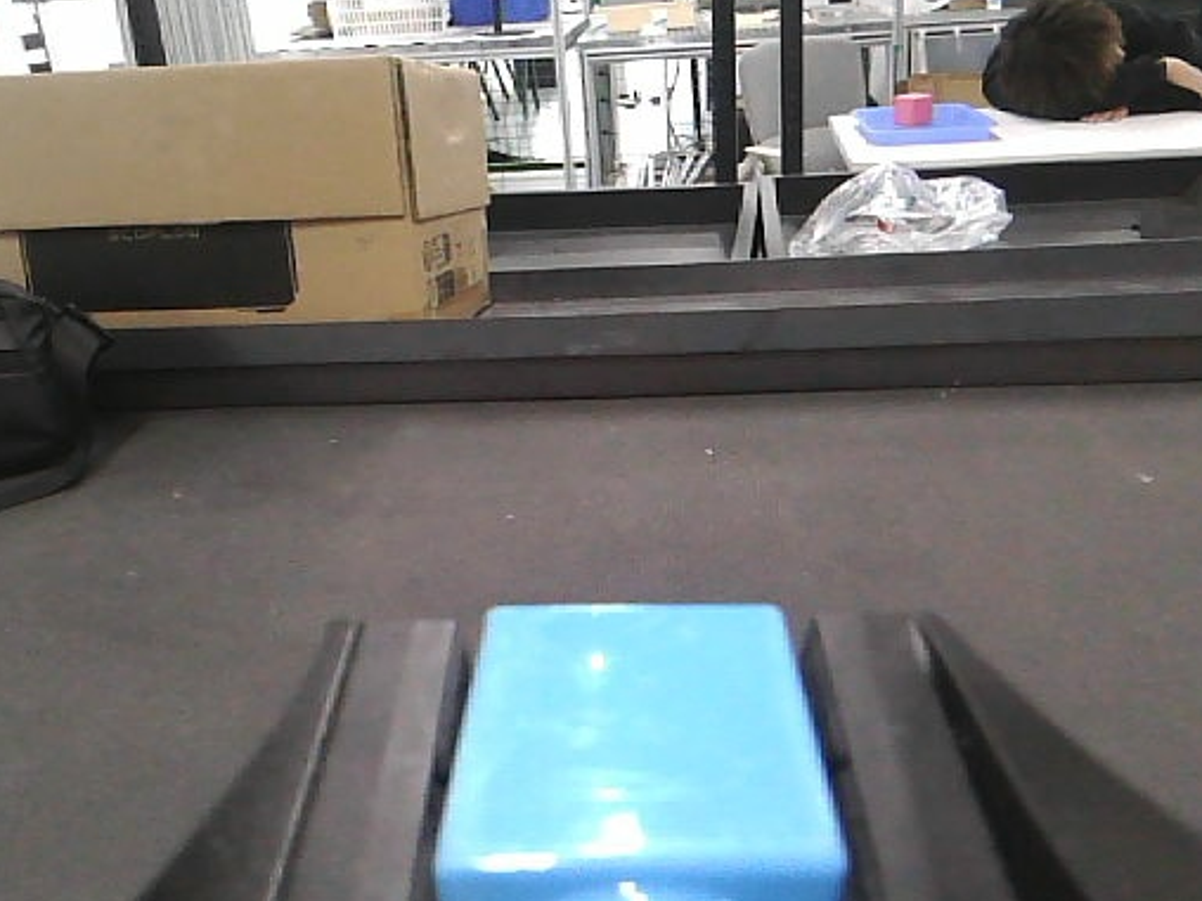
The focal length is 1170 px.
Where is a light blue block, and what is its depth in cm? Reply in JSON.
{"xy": [642, 767], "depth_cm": 8.9}
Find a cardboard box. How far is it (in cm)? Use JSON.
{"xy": [181, 188], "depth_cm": 97.7}
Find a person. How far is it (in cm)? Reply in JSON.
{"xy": [1103, 57], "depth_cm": 216.8}
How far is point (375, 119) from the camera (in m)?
0.946
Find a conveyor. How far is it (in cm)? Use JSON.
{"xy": [819, 519], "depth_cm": 76.3}
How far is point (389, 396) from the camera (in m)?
1.004
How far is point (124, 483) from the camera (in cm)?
89.2
